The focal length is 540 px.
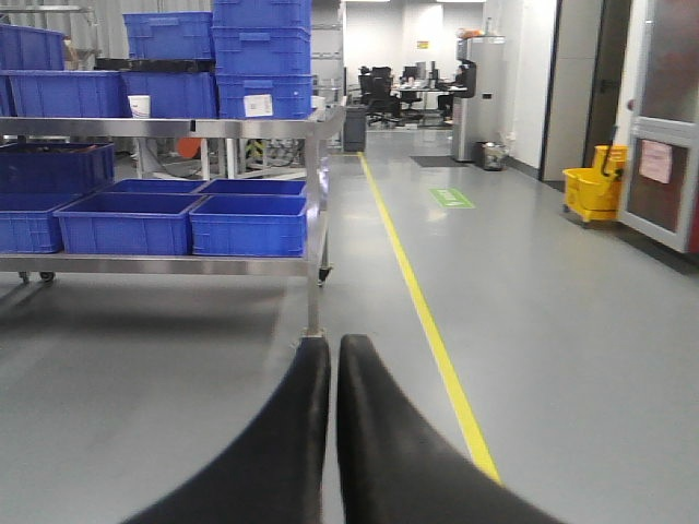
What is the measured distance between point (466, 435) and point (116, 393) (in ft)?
3.401

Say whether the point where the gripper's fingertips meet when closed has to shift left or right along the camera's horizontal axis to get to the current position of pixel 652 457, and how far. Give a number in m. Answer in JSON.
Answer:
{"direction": "right", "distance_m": 0.877}

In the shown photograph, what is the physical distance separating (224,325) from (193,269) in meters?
0.489

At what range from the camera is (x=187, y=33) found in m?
1.567

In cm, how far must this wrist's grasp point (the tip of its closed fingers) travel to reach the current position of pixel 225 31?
152.1

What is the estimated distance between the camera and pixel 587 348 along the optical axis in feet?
6.985

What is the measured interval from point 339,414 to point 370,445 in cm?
3.0

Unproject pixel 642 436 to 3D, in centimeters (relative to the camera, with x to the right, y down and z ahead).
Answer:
(90.0, 59.0, 162.4)

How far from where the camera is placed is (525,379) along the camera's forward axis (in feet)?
6.257

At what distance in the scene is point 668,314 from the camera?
2436mm

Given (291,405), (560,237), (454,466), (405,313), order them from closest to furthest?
(454,466) → (291,405) → (405,313) → (560,237)

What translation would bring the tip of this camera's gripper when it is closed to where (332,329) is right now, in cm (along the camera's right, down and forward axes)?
(-2.9, 34.7, 211.2)

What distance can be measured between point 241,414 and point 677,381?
150.8 centimetres

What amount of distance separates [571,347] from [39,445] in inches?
72.21

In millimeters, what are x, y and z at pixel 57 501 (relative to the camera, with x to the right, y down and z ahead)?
(-698, 652, 1343)

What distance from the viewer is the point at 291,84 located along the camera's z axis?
1517 mm

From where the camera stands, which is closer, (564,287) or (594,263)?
(564,287)

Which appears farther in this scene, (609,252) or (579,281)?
(609,252)

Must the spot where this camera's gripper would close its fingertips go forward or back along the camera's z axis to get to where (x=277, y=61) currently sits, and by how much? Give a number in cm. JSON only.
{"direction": "forward", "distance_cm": 137.7}

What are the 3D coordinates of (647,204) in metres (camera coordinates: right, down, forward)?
(1.791, -0.195, 3.186)

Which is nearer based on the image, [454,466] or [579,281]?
[454,466]

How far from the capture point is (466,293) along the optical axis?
263.5 cm

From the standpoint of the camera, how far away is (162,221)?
156.7 cm

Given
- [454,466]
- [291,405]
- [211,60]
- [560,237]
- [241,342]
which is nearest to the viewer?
[454,466]

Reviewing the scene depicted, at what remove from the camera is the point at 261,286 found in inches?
104.88

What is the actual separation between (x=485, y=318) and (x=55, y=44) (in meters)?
1.940

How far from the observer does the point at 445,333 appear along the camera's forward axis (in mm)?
2219
